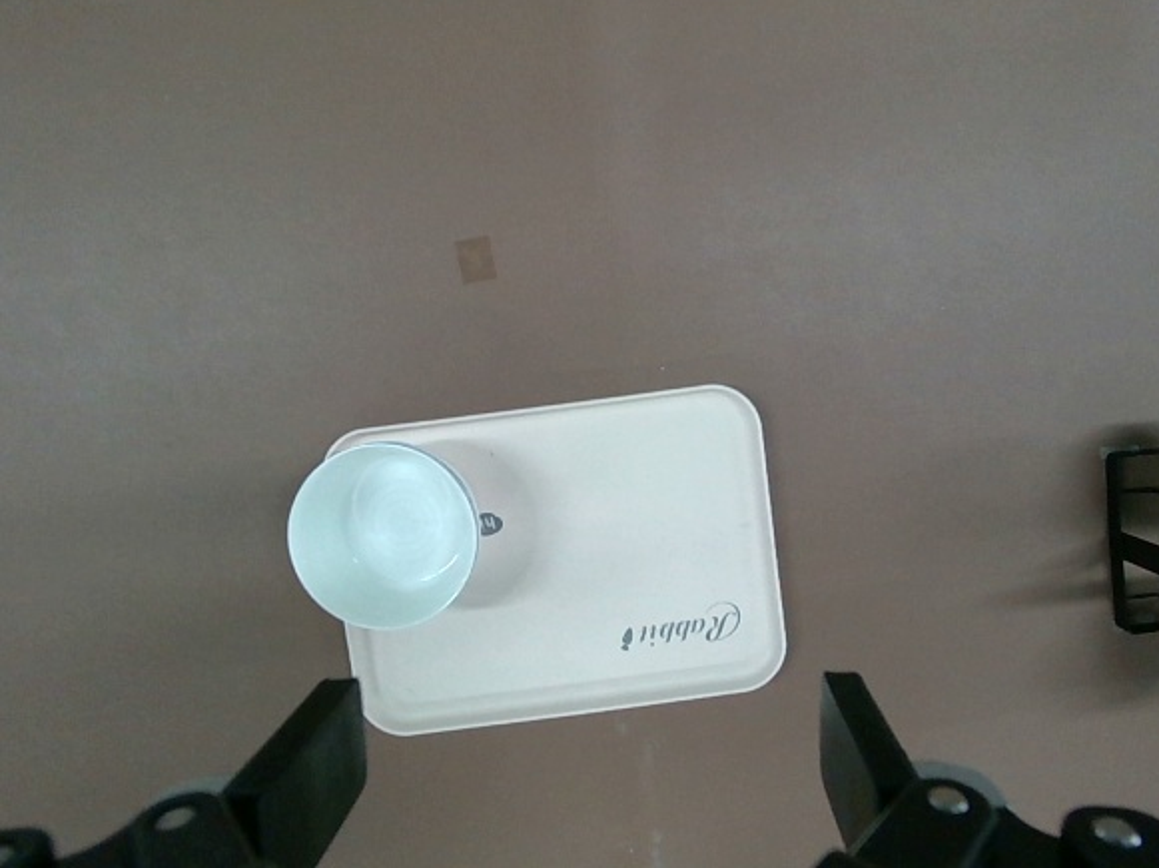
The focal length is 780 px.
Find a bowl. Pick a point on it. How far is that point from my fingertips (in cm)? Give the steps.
Where the fingertips would meet: at (596, 690), depth ≈ 16.4 cm
Bowl: at (382, 533), depth ≈ 53.0 cm
Ahead = object depth − fingertip depth = 53.0 − 16.4 = 36.6 cm
Right of the fingertips ≈ -17.0 cm
Down from the fingertips ≈ 3.1 cm
Straight-line distance = √(ahead² + right² + down²) = √(36.6² + (-17.0)² + 3.1²) = 40.5 cm
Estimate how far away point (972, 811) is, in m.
0.101
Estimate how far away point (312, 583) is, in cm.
48.7
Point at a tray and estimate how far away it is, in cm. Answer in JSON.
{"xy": [621, 549], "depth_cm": 54.9}
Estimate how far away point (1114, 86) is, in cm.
53.4
